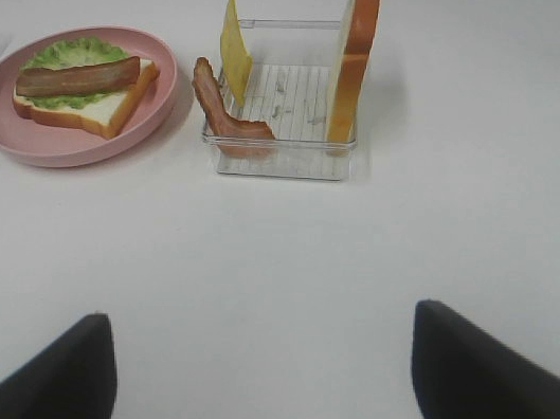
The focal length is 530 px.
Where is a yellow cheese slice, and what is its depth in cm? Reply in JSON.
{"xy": [237, 61], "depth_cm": 54.2}
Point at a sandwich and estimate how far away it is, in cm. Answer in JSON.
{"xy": [82, 83], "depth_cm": 53.5}
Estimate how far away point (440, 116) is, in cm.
51.9
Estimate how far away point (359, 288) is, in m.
0.401
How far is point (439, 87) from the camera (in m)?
0.549
